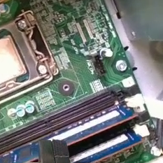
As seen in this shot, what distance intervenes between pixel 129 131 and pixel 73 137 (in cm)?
4.5

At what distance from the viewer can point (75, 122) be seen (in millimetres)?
203

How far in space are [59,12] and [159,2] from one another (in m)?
0.075

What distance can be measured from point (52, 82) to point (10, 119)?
42mm

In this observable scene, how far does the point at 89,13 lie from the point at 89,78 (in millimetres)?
47

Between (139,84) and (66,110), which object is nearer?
(66,110)

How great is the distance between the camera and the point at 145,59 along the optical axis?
0.738ft

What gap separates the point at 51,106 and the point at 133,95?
5.9 cm

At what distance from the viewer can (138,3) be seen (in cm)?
17.5

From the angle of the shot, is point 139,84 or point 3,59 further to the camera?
point 139,84

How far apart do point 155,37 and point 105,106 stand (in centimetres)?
6.3

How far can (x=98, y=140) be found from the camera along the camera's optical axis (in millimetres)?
200

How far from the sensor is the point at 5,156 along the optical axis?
19.5 cm

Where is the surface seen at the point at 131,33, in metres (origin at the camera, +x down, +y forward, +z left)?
(-0.035, 0.210, -0.035)

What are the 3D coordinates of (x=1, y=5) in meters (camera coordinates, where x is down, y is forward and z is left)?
(-0.052, 0.184, 0.055)

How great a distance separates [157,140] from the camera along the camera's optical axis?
22.7 centimetres

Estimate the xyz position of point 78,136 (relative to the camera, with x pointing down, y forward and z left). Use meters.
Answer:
(0.035, 0.177, 0.002)

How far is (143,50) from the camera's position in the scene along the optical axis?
22.4 centimetres

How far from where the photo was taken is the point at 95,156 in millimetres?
190

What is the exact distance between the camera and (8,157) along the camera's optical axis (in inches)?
7.60
